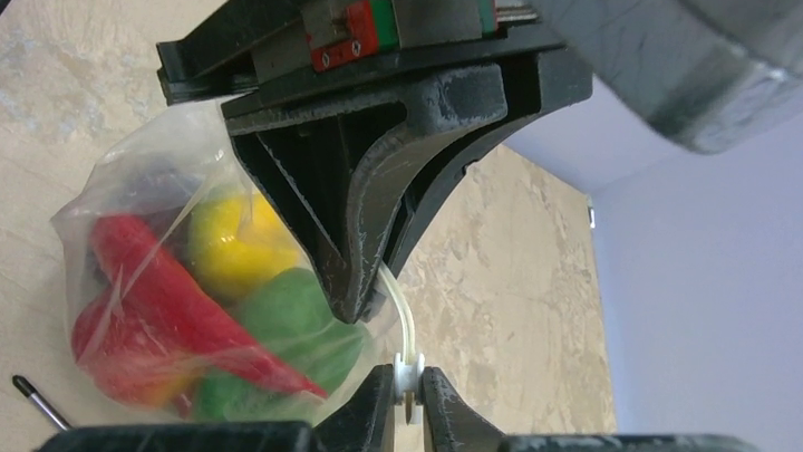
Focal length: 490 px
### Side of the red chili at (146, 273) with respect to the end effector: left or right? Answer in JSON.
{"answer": "left"}

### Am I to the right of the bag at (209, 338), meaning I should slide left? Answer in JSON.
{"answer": true}

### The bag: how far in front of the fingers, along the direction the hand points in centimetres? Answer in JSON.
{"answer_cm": 5.3}

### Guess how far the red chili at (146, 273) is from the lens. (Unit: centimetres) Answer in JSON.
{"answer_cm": 22.5}

